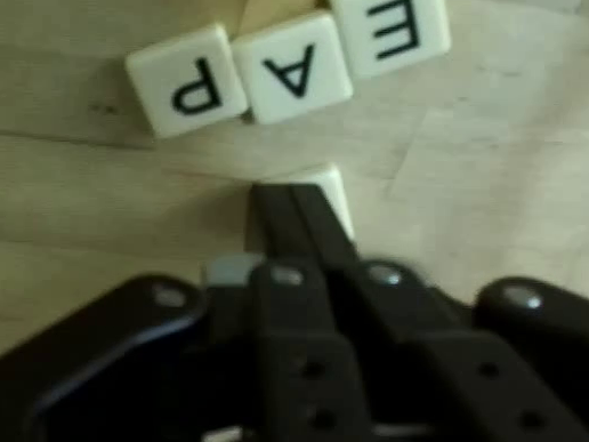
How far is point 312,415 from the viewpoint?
93 millimetres

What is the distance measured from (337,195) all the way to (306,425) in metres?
0.09

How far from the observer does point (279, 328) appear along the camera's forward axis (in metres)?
0.11

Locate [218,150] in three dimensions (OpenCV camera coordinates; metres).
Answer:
(-0.015, -0.014, 0.166)

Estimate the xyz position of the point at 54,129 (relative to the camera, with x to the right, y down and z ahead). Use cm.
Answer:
(-4.6, -1.7, 15.4)

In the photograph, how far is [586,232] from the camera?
0.665 feet

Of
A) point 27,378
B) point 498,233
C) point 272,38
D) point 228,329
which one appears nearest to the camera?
point 27,378

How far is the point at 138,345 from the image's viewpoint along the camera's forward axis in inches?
4.27

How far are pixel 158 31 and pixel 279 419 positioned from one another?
0.265ft

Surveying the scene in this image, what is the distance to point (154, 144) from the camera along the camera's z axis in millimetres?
162

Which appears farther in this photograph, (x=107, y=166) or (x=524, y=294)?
(x=107, y=166)

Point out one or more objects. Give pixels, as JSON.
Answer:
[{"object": "white letter tile", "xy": [332, 191]}]

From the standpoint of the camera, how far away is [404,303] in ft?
0.41

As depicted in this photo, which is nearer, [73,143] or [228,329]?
[228,329]

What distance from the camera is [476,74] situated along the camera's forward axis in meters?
0.17

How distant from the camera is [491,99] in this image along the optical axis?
0.17 m

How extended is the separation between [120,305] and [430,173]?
3.39 inches
